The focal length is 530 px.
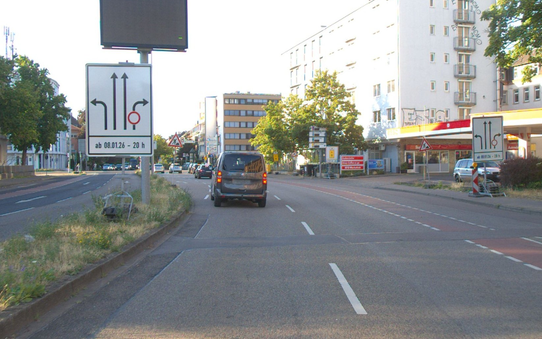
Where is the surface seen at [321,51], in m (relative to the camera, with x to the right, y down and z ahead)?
(6.90, -15.40, 72.71)

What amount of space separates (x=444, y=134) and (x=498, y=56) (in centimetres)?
3669

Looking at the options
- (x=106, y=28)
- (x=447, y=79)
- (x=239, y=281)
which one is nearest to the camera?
(x=239, y=281)

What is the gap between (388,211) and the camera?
17.2 meters

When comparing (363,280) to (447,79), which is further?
(447,79)

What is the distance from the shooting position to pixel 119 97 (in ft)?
40.0

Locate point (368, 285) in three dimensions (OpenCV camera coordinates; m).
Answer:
(1.25, 1.42, 6.81)

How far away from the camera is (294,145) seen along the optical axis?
70.8 metres

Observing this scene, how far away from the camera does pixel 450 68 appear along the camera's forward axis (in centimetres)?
5592

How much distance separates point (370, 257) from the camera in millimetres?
8948

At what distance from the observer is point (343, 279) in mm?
7067

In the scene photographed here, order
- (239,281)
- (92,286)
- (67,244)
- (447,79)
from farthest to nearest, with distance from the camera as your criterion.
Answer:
(447,79), (67,244), (239,281), (92,286)

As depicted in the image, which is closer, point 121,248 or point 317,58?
point 121,248

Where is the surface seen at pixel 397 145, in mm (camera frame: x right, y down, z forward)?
(13041, -2378, 54527)

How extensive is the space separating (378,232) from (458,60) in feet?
171

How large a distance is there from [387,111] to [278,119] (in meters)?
16.9

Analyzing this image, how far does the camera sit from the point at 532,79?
20.1 metres

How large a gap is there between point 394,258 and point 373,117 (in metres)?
51.9

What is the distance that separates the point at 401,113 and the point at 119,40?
42.6 meters

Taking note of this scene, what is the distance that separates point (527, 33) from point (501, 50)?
2567 millimetres

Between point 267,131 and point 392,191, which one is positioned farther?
point 267,131

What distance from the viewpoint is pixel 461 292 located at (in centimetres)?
644

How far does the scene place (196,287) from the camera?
22.2 feet
